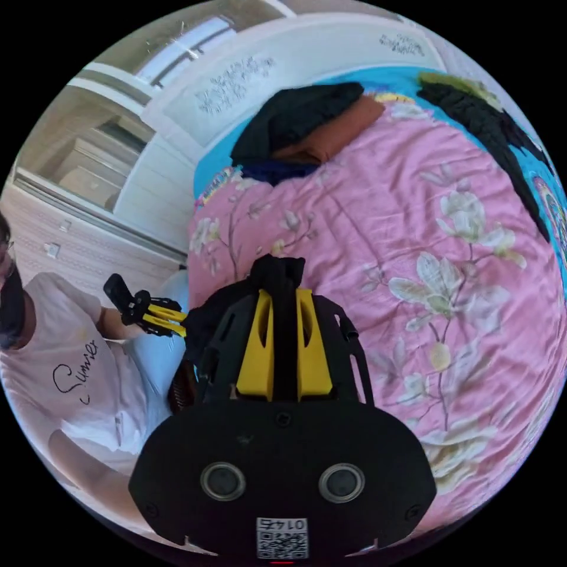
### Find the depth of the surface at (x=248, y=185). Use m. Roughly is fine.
0.38 m

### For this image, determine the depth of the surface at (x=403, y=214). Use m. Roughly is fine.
0.19 m

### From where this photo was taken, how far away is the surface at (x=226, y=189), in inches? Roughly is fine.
17 in

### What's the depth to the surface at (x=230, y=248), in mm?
349 mm

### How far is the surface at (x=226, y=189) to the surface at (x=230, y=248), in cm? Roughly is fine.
24 cm

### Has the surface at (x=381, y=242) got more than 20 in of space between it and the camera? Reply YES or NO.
NO

